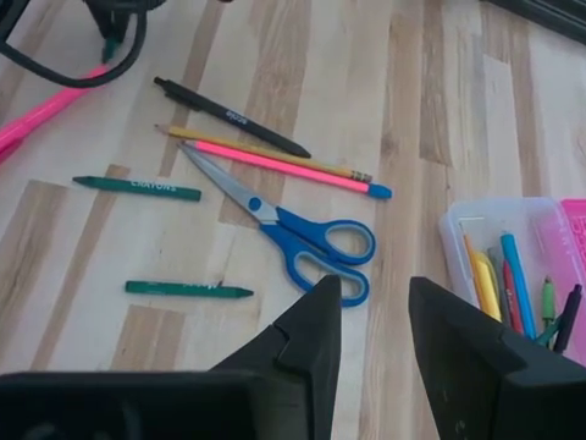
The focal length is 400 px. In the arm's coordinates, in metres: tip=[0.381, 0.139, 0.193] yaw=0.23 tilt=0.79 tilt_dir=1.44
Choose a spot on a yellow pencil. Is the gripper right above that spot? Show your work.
Yellow pencil: pixel (228, 143)
Going straight down, the gripper lands at: (257, 343)
Offset right in the image ≈ -0.037 m
Offset up in the image ≈ 0.159 m
Image right, in the arm's axes = (cos(yaw), sin(yaw)) = (cos(0.23), sin(0.23)) = (0.974, 0.228)
Image up, in the arm's axes = (-sin(yaw), cos(yaw)) = (-0.228, 0.974)
Move = offset right × image right + offset up × image up = -0.037 × (0.974, 0.228) + 0.159 × (-0.228, 0.974) = (-0.072, 0.146) m
Target = tip + move = (0.381, 0.139) + (-0.072, 0.146) = (0.309, 0.285) m
Distance to move = √((-0.072)² + 0.146²) = 0.163 m
Lined up (within 0.02 m)? 0.163 ≥ 0.02, so no
